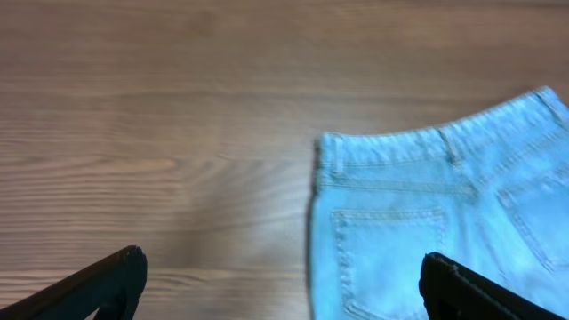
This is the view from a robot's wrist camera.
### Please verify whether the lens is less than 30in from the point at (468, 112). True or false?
true

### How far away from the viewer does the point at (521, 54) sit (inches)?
Roughly 16in.

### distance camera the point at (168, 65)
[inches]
Close to 15in.

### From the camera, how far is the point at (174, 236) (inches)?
Close to 13in.

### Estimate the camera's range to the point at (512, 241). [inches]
I'd estimate 14in.

